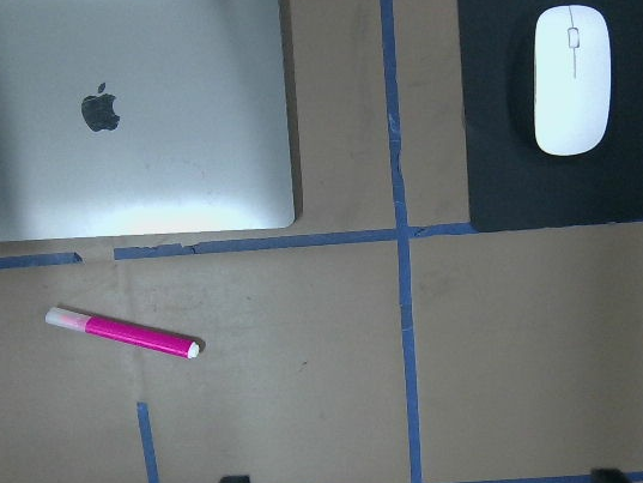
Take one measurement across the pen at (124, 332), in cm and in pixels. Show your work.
Physical size ≈ 13.8 cm
Endpoints: (47, 313), (199, 351)
Apparent size = √((199 − 47)² + (351 − 313)²) = 157 px
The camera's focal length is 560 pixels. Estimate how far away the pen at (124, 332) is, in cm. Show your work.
Distance from the camera = focal length × physical size / apparent size = 560 × 13.8 / 157 = 49.2 cm
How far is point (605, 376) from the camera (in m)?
0.499
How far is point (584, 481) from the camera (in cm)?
51.9
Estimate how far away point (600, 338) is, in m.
0.492
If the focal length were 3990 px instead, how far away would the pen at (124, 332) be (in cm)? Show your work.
Distance from the camera = focal length × physical size / apparent size = 3990 × 13.8 / 157 = 350.7 cm
